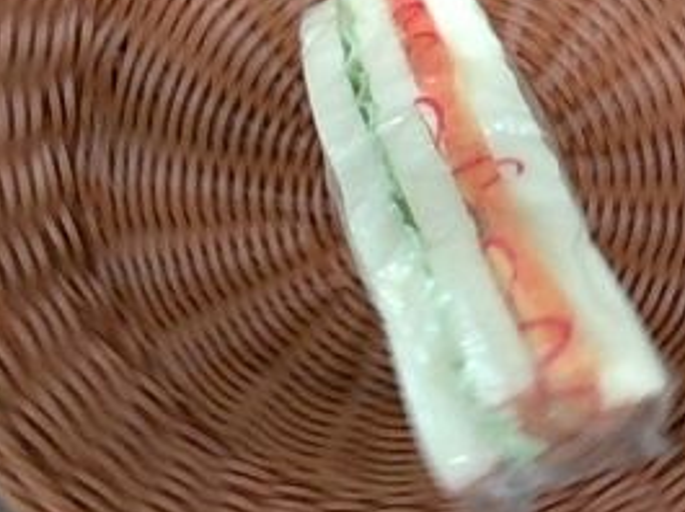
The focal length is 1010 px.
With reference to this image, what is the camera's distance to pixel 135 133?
31.4 centimetres

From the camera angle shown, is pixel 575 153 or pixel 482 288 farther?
pixel 575 153

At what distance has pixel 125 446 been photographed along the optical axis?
323 mm

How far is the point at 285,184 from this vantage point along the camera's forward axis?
307mm

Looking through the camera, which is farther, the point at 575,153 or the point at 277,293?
the point at 277,293

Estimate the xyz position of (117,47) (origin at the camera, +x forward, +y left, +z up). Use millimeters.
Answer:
(309, 66, 62)

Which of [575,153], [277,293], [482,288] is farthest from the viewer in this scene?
[277,293]

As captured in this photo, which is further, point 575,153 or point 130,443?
point 130,443

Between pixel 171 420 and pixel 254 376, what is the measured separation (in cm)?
3.2

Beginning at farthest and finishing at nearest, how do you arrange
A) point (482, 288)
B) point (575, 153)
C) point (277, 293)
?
1. point (277, 293)
2. point (575, 153)
3. point (482, 288)

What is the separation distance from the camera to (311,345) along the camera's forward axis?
1.038 ft

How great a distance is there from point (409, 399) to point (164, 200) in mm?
139

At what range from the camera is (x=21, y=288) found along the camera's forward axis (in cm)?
31.2

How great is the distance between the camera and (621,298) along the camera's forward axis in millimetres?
200

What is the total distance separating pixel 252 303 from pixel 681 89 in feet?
0.479

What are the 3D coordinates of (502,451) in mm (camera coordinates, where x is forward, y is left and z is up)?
(192, -31, -37)

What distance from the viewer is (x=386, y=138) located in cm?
23.9

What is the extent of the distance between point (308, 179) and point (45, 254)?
0.271ft

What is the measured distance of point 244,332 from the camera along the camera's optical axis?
321 mm

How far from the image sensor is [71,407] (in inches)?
12.44

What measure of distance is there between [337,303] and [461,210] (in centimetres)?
10.2

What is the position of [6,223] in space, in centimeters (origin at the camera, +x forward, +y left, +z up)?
(30.7, 9.6, 1.0)

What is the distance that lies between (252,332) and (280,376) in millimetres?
17
